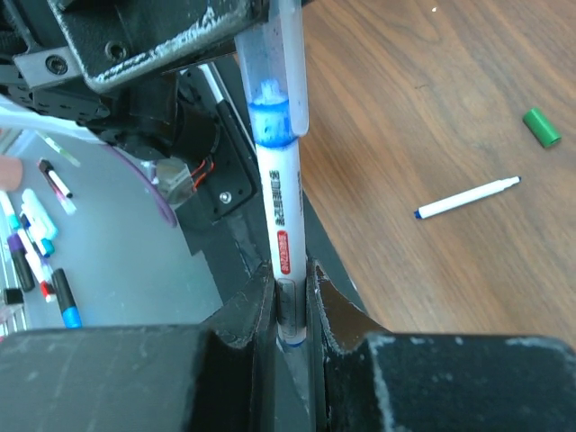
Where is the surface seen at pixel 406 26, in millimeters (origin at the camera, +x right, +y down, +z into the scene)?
(105, -185, 331)

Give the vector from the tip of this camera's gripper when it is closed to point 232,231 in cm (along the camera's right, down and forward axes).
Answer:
(-7.0, -0.6, 25.4)

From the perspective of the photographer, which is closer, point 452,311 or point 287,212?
point 287,212

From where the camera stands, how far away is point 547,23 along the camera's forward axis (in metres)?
0.278

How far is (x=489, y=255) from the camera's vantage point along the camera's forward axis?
285 mm

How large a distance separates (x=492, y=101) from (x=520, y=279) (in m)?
0.147

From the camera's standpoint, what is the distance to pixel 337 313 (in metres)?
0.088

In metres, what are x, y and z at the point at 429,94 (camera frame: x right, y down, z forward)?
(0.121, -0.114, 0.316)

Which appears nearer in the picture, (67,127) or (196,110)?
(67,127)

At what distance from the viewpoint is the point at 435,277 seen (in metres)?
0.303

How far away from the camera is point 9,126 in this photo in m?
0.319

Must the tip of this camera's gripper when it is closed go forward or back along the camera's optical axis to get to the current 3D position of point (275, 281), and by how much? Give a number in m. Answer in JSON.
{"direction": "back", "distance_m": 0.033}

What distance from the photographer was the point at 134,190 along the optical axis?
48.9 cm

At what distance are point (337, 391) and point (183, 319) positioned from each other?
41.2 cm

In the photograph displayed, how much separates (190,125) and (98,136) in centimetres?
9.1

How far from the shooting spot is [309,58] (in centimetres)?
37.9

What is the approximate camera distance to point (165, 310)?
1.461 ft

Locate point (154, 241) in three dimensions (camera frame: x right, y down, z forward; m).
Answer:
(-0.185, 0.026, 0.463)

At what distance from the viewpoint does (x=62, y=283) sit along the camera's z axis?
1.759 ft

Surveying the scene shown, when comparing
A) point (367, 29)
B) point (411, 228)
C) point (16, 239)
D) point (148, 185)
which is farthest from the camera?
point (16, 239)

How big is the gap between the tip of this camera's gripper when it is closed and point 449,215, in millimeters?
203

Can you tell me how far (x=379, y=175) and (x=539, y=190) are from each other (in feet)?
0.420

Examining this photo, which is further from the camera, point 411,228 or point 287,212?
point 411,228

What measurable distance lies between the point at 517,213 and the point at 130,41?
0.288 metres

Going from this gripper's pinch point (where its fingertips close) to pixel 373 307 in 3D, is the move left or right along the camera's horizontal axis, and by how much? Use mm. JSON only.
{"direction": "right", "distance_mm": 74}

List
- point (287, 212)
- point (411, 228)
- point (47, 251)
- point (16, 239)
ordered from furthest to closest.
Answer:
1. point (16, 239)
2. point (47, 251)
3. point (411, 228)
4. point (287, 212)

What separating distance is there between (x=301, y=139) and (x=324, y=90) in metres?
0.055
